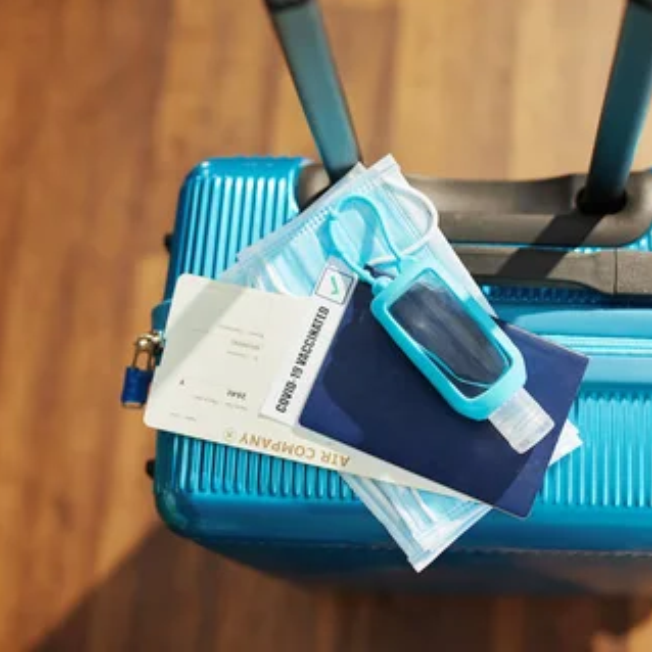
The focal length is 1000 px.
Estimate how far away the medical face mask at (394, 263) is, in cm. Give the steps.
Endpoints: (303, 211), (487, 512)
True size ≈ 21.6 cm
Apparent size = sqrt((487 - 303)^2 + (512 - 211)^2) = 353 px
Distance from the camera = focal length * true size / apparent size = 1000 * 21.6 / 353 = 61.2 cm
